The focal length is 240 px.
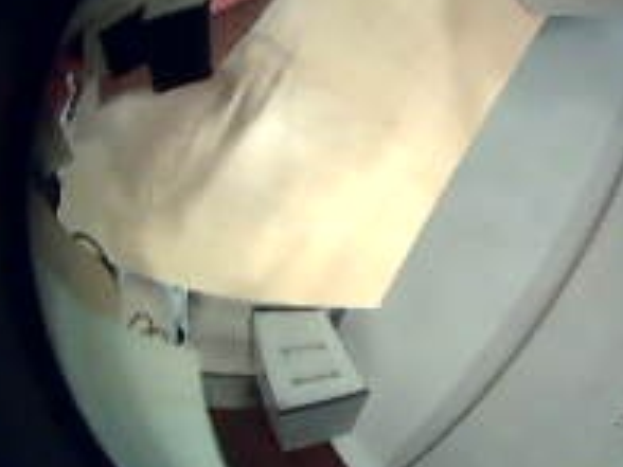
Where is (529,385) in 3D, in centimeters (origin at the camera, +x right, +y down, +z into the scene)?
(52.2, 48.2, 42.4)

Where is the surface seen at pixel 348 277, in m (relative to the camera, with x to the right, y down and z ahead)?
(0.048, 0.062, 0.345)

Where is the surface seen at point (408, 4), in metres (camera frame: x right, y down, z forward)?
(0.063, -0.236, 0.173)

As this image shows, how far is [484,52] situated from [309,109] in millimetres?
242

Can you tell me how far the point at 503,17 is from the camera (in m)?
0.171

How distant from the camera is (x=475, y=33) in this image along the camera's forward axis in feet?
0.615

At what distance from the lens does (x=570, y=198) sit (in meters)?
0.363

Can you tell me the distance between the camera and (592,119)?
11.29 inches

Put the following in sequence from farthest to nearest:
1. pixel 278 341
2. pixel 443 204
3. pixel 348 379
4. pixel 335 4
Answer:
pixel 278 341 > pixel 348 379 > pixel 443 204 > pixel 335 4

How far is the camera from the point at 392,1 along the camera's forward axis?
17.1 cm

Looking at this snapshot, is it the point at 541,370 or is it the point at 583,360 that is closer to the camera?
the point at 583,360

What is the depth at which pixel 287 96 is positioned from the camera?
0.216m

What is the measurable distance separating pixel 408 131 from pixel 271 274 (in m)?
0.234

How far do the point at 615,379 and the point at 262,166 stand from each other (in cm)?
83.0

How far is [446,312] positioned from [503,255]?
29.0 centimetres

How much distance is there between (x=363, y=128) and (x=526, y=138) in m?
0.668

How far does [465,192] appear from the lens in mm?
693

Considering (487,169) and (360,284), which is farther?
(487,169)

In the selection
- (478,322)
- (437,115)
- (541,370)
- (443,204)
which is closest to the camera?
(437,115)

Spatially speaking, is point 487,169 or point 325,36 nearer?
point 325,36

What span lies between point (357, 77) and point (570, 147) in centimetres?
67.9

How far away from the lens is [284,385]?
92.0 centimetres

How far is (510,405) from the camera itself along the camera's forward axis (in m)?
0.469
